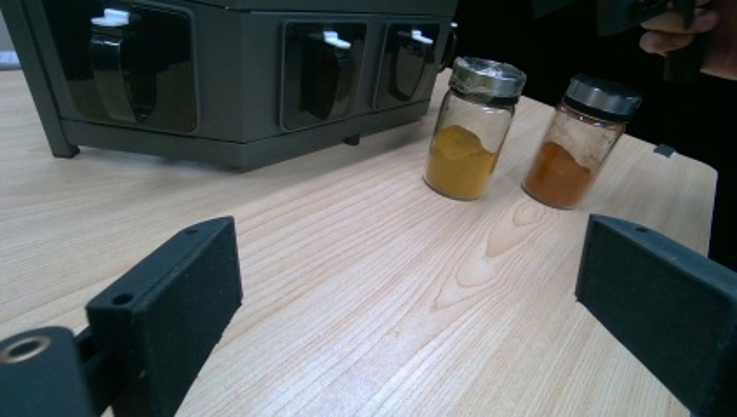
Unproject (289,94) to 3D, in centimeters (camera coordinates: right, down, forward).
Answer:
(-6.2, -8.9, 29.4)

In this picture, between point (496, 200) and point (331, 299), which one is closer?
point (331, 299)

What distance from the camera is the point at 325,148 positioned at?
1.254 ft

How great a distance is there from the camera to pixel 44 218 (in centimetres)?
23.9

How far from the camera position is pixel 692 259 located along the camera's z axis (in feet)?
0.240

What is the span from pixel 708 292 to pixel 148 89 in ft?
0.988

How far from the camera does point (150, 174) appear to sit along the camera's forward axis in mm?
301

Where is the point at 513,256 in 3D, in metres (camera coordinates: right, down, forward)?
(0.111, 0.036, 0.290)

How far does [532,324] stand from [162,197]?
27.3cm

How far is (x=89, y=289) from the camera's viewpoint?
201 mm

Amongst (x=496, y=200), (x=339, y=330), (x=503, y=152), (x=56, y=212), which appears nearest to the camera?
(x=339, y=330)

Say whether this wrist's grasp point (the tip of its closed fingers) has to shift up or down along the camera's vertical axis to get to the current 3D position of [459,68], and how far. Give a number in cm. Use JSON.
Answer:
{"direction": "up", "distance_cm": 11.2}

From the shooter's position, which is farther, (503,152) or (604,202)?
(503,152)

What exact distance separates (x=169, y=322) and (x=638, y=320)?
0.095 m

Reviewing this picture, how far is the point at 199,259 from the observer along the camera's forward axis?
7.6cm

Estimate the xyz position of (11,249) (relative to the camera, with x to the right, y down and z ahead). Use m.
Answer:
(-0.204, 0.023, 0.214)

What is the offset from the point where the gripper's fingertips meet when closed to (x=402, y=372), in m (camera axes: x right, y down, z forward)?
(0.007, 0.076, 0.080)

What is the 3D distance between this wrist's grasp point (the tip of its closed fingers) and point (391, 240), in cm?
17.1

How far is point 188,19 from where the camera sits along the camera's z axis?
9.37 inches

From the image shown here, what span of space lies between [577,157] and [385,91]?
0.186 m

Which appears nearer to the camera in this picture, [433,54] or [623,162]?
[433,54]

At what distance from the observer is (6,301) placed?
0.612ft

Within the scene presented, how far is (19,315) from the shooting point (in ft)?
0.595

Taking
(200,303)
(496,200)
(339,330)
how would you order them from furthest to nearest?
(496,200), (339,330), (200,303)

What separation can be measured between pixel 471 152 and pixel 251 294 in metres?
0.200

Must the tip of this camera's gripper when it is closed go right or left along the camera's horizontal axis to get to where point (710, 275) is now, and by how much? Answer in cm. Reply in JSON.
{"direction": "right", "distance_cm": 5.3}

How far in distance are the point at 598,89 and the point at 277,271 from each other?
27.9 centimetres
